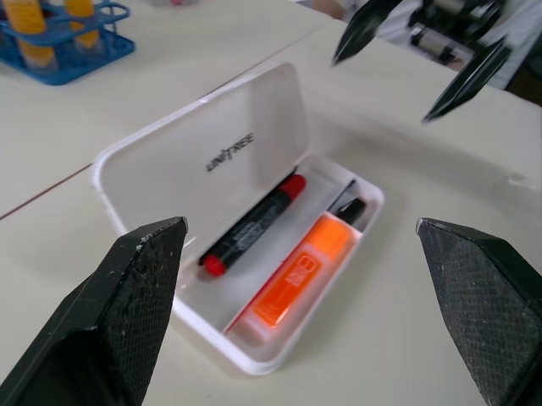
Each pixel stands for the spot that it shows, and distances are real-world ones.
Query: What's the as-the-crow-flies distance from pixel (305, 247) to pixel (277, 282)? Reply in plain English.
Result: It's about 0.039 metres.
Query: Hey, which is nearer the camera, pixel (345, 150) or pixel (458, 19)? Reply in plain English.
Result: I'd say pixel (458, 19).
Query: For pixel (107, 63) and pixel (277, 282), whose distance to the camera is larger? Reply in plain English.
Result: Pixel (107, 63) is further.
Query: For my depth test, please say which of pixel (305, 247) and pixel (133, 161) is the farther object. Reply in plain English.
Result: Pixel (305, 247) sits farther back.
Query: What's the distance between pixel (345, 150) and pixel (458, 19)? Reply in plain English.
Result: It comes to 0.161 metres.
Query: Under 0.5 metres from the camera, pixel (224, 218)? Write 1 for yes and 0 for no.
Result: 1
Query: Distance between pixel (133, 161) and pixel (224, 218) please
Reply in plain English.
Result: About 0.085 metres.
